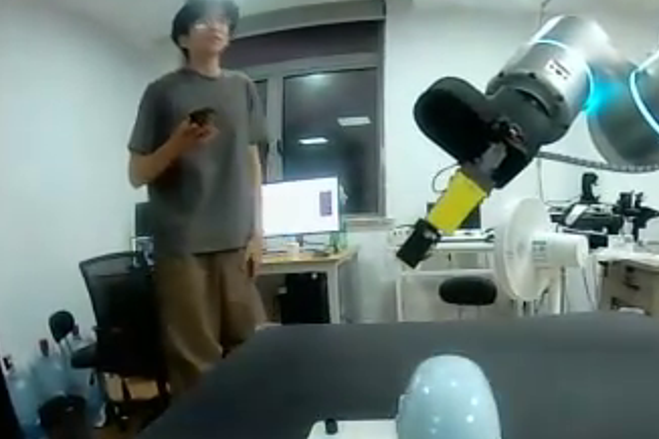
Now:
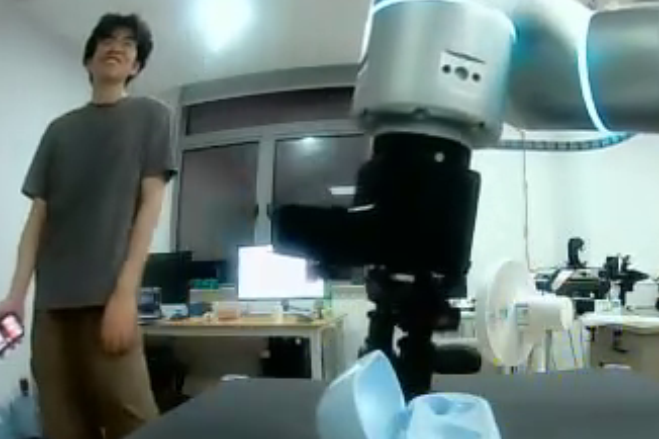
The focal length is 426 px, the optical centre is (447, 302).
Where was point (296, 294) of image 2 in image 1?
[311, 229]
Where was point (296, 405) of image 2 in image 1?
[334, 353]
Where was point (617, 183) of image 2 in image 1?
hidden
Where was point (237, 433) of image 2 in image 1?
[286, 387]
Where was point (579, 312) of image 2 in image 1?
[592, 247]
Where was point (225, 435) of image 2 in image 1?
[275, 389]
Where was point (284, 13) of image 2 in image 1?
out of view
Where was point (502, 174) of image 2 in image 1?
hidden
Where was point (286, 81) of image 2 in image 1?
[291, 19]
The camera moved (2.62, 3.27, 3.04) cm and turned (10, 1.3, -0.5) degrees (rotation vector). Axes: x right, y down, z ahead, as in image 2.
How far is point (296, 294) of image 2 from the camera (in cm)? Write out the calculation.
In image 1: (311, 229)
Lens distortion: too large to triangulate
Depth by eye: about 212.0 cm
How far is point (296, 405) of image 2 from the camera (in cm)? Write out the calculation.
In image 1: (334, 353)
Lens distortion: too large to triangulate
Depth by eye: about 51.3 cm
